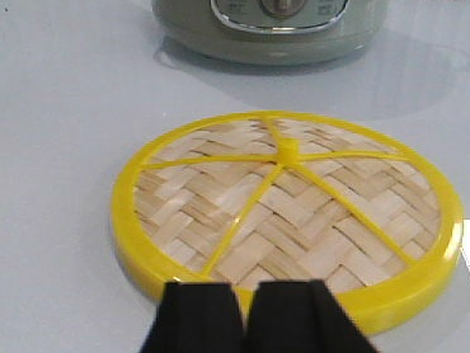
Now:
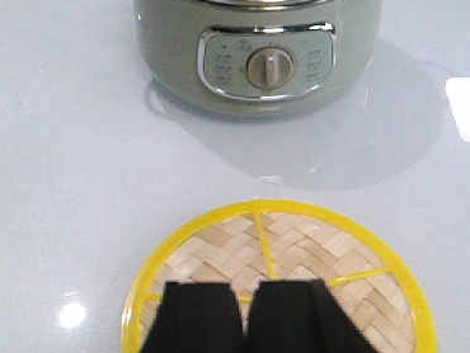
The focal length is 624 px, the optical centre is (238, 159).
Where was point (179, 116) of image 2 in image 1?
[188, 68]
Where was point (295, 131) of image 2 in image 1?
[306, 82]
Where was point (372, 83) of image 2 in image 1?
[384, 55]
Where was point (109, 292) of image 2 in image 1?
[103, 180]
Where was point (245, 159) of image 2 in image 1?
[255, 97]
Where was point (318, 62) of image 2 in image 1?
out of view
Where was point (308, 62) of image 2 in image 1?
out of view
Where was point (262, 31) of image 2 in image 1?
out of view
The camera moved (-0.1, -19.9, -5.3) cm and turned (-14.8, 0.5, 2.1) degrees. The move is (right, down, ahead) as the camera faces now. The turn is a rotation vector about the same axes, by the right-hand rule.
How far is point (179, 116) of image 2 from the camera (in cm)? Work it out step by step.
Same point in image 1: (188, 68)
Lens distortion: small
With the camera's turn undone = (188, 68) rotated by (14.8, -0.5, -2.1) degrees = (172, -105)
Parallax in y = -105 - 116 = -221 px
Pixels from centre = -105 - 159 = -264 px
Depth = (focal length * move down - pixels from centre * move ahead) / parallax = (624 * (-19.9) - (-264) * (-5.3)) / (-221) = (-12417.6 - 1399.2) / (-221) = -13816.8 / (-221) = 62.5 cm
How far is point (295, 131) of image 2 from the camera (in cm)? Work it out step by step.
Same point in image 1: (306, 82)
Lens distortion: small
With the camera's turn undone = (306, 82) rotated by (14.8, -0.5, -2.1) degrees = (299, -93)
Parallax in y = -93 - 131 = -224 px
Pixels from centre = -93 - 159 = -252 px
Depth = (focal length * move down - pixels from centre * move ahead) / parallax = (624 * (-19.9) - (-252) * (-5.3)) / (-224) = (-12417.6 - 1335.6) / (-224) = -13753.2 / (-224) = 61.4 cm
